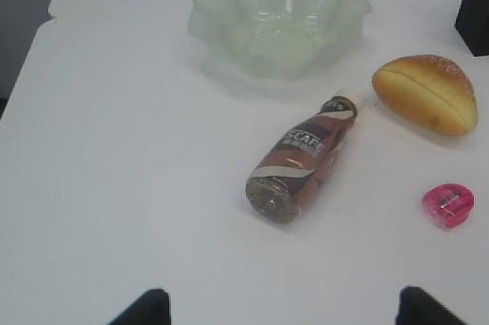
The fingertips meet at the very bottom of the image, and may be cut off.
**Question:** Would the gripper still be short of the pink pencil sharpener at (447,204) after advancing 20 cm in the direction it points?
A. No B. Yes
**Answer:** B.

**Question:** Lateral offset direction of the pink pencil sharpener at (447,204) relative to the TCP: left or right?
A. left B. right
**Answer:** B.

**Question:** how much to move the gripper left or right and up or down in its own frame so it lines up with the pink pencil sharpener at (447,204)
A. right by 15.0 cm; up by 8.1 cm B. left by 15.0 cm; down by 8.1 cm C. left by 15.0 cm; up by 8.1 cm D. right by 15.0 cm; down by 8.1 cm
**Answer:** D.

